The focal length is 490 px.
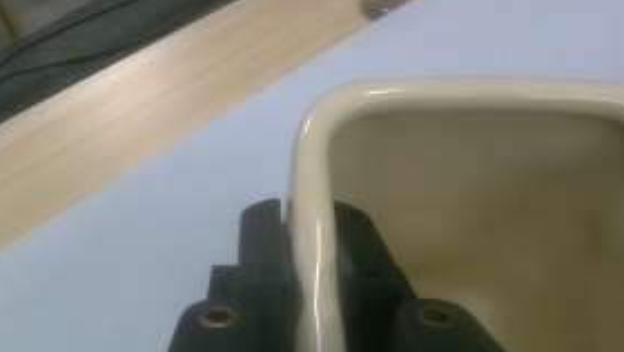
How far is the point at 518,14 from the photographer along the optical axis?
1.215 ft

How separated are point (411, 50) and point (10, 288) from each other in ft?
0.913

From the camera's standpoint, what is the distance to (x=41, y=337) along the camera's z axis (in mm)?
200

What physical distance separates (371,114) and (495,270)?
96mm

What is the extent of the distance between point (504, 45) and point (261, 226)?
0.302 m

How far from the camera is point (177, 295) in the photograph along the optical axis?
0.718ft

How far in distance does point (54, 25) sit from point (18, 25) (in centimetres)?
9.5

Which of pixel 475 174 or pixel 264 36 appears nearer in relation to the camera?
pixel 475 174

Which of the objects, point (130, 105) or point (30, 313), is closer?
point (30, 313)

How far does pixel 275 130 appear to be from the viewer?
284 mm

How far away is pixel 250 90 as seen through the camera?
1.094 ft

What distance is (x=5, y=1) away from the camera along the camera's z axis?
3.990 feet

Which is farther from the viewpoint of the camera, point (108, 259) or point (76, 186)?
point (76, 186)

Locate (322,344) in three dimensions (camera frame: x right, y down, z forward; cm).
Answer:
(0.2, 2.8, 7.9)

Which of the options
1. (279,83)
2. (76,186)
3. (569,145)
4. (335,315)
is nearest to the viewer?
(335,315)

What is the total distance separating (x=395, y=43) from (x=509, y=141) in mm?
218

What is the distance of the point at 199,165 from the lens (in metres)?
0.264

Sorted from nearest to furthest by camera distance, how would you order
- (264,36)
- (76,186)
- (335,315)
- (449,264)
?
1. (335,315)
2. (449,264)
3. (76,186)
4. (264,36)

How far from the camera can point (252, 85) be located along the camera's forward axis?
0.336m

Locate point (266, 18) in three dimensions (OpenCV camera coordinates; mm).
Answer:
(-36, -120, 378)

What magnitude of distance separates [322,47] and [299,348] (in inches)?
12.26

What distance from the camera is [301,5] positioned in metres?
0.392

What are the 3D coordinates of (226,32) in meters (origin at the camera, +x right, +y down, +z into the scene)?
(-0.065, -0.107, 0.365)
